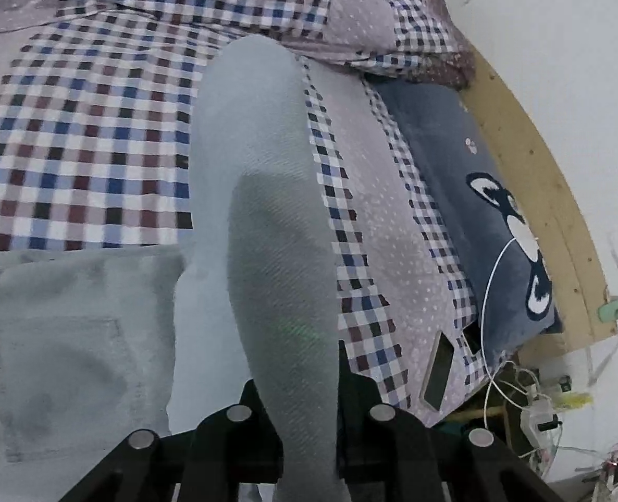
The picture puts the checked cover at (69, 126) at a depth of 35.3 cm.
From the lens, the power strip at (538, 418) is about 66.1 cm away.
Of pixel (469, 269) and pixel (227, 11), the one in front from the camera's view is pixel (227, 11).
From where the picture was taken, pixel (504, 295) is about 69.3 cm away.
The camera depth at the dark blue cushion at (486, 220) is 77.5 cm.
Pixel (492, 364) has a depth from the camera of 71.3 cm.
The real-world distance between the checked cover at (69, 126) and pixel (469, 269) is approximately 91.7 cm.
